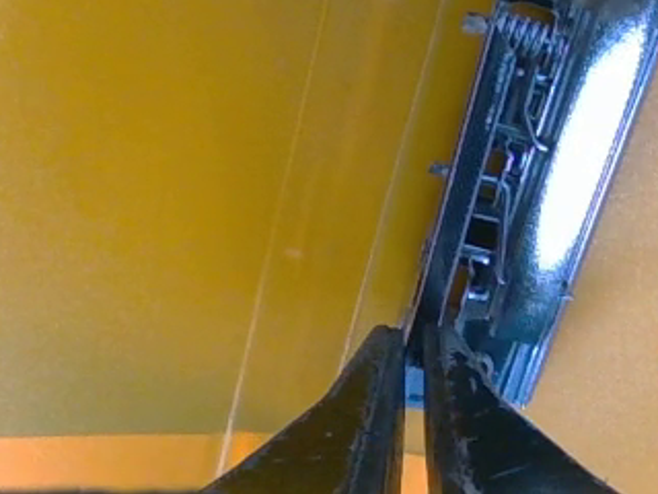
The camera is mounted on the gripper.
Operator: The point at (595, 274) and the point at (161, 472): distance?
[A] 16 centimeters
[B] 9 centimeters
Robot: [B] 9 centimeters
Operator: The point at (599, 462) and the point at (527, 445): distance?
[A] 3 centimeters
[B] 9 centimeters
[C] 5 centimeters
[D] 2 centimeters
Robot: [B] 9 centimeters
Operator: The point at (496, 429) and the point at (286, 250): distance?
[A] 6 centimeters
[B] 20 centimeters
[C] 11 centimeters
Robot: [A] 6 centimeters
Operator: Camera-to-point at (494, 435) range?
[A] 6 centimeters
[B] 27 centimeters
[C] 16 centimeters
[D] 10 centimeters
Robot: [D] 10 centimeters
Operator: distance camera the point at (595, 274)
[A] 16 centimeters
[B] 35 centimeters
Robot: [A] 16 centimeters
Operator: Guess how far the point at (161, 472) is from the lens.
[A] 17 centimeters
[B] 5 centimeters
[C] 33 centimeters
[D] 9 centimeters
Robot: [A] 17 centimeters
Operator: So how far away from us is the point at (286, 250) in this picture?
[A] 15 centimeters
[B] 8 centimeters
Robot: [A] 15 centimeters
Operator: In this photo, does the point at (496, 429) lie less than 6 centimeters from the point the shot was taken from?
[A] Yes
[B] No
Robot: [B] No
